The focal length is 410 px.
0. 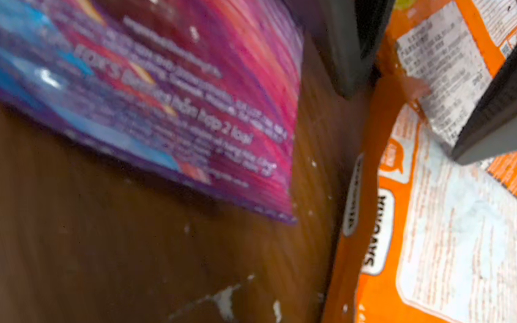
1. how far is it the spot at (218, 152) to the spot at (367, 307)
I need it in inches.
About 2.1 inches.
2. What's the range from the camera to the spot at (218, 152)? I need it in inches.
About 3.8 inches.
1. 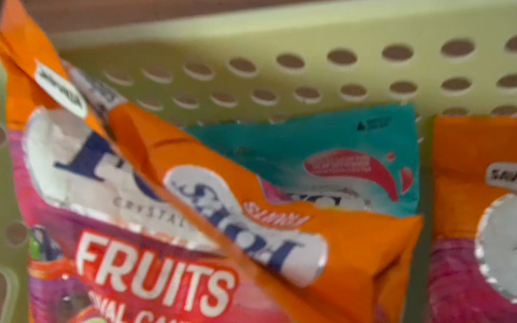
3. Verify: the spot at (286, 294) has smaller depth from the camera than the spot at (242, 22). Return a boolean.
True
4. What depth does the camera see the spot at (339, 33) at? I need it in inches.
About 4.5 inches.
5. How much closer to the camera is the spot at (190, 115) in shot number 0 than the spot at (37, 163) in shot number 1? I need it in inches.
1.1 inches.
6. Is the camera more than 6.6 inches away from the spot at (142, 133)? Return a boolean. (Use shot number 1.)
False
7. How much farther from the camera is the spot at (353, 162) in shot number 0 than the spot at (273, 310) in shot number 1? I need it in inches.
1.8 inches.
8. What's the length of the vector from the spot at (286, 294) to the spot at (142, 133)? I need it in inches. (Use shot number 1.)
About 2.2 inches.
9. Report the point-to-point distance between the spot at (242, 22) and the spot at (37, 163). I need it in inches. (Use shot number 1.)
About 2.7 inches.
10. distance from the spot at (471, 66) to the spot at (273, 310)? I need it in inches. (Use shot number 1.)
About 3.3 inches.
